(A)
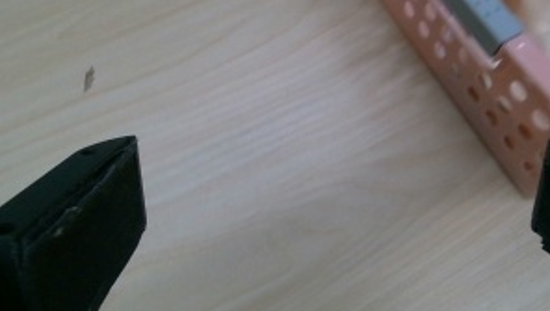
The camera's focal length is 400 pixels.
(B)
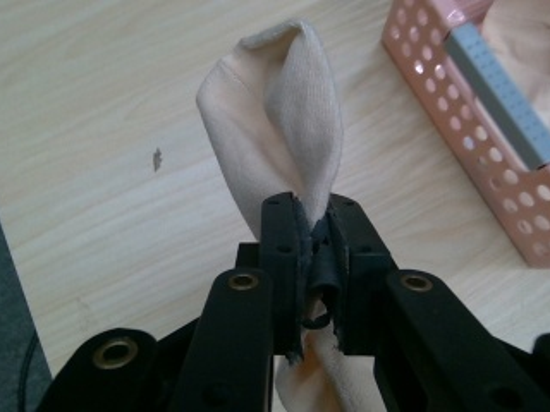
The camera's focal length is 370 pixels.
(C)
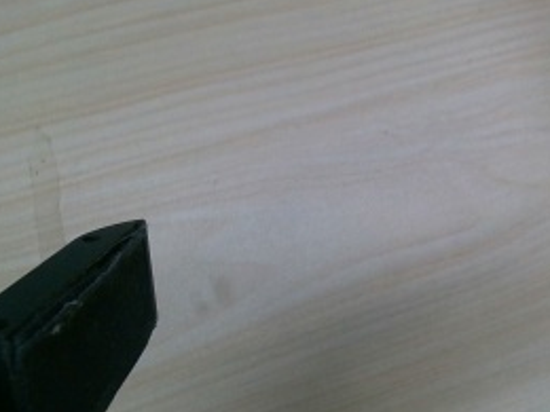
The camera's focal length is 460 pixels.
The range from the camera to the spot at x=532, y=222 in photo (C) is 15 cm.
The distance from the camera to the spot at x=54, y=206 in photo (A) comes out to 7 cm.
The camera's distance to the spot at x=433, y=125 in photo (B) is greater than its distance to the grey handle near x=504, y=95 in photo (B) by 9 cm.
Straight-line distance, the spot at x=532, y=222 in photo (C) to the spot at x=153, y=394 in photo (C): 14 cm.
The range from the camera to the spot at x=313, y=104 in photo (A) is 23 cm.
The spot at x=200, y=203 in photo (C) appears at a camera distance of 17 cm.
